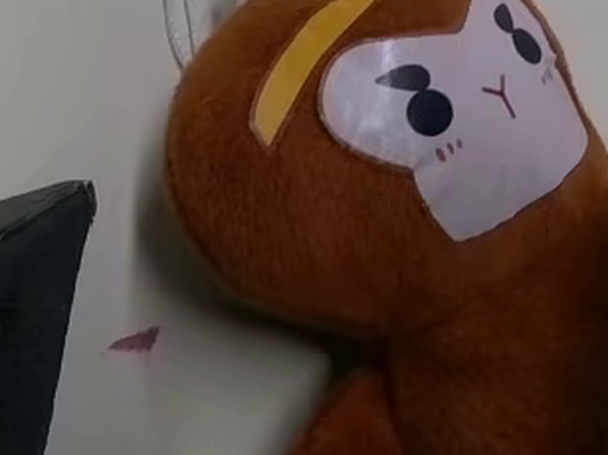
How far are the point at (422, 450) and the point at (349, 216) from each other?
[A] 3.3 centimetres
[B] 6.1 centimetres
[A]
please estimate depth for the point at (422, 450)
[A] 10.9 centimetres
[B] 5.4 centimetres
[A]
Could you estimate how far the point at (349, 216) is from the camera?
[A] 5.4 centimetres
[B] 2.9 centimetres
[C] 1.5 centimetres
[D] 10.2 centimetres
[D]
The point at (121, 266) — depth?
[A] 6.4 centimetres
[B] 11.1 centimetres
[B]
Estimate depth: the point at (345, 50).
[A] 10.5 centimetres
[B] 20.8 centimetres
[A]
